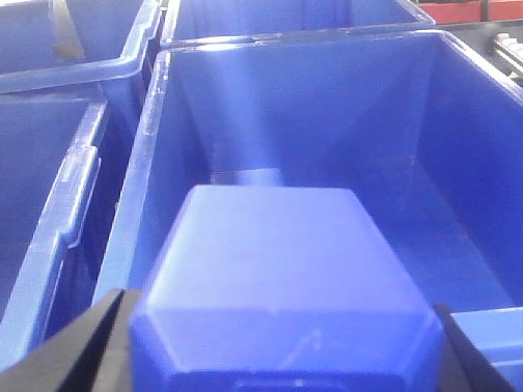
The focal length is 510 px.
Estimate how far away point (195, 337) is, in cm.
6.9
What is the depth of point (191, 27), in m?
0.890
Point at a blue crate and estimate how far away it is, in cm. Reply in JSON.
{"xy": [247, 17], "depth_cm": 100.9}
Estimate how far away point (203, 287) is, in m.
0.078
